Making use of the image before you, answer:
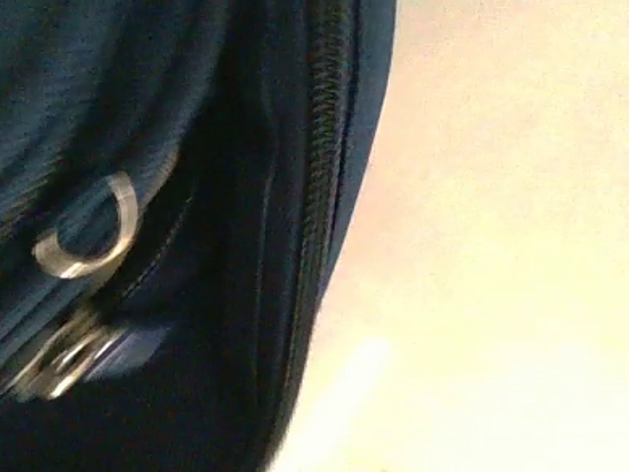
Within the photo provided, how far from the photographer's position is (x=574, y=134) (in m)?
0.195

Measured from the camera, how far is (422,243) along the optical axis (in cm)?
17.3

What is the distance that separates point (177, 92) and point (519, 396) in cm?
13.5

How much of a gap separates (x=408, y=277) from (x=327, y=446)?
0.049 meters

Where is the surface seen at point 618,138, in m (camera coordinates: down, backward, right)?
(-0.029, -0.202, 0.091)

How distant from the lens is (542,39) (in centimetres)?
19.1

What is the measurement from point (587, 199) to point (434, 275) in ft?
0.189

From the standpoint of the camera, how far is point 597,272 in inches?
7.77

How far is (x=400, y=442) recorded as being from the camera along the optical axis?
16.8cm

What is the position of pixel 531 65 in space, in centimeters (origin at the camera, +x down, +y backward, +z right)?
(-4.8, -18.9, 6.1)

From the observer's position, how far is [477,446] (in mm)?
178

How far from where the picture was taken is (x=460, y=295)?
6.97 inches

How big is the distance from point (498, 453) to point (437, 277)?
0.179 feet

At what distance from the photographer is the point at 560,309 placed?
0.191 m

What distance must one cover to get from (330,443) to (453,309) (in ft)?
0.162

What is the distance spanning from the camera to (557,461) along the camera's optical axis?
190mm

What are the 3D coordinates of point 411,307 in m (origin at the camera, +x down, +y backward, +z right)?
(0.019, -0.171, 0.025)
